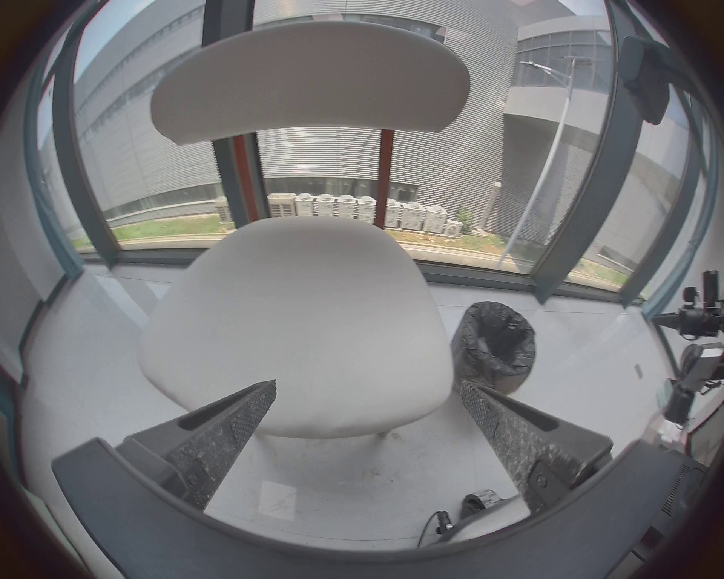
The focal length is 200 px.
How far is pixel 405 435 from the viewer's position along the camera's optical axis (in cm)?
47.8

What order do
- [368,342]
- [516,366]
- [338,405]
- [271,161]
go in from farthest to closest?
[271,161]
[516,366]
[368,342]
[338,405]

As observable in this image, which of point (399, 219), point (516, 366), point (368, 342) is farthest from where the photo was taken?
point (399, 219)

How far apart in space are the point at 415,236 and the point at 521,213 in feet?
1.680

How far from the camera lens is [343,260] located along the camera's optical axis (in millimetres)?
284

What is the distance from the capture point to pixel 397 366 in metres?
0.190

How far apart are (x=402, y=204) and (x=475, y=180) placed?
0.990 ft

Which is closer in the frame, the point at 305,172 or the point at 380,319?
the point at 380,319

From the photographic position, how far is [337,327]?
215 mm

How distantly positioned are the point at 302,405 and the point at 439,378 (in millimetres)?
140

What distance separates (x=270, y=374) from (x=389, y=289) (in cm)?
17.2

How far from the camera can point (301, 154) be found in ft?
1.971

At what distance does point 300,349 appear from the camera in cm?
19.5

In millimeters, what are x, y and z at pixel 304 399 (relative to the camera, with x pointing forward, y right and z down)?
(167, -53, 103)

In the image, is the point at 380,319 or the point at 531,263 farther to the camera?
the point at 531,263

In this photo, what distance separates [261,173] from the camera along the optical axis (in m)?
0.639

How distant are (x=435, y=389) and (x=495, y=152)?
815 mm

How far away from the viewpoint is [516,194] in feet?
2.086

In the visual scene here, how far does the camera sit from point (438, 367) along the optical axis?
193 millimetres

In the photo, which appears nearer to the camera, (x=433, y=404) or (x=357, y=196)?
(x=433, y=404)

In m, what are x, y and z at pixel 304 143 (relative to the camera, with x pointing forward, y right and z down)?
(0.571, -0.198, -0.512)

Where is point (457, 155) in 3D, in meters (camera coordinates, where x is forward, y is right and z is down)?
(0.567, 0.345, -0.478)

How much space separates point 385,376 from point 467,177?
0.771 metres
